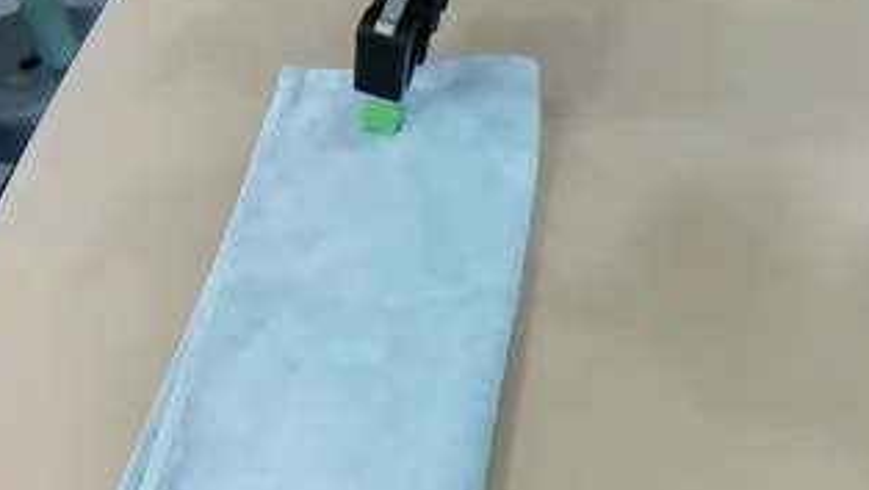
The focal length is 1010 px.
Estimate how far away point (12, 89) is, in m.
1.307
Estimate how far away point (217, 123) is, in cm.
60.1
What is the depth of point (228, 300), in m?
0.522
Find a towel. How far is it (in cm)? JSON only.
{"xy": [311, 460], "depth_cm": 47.0}
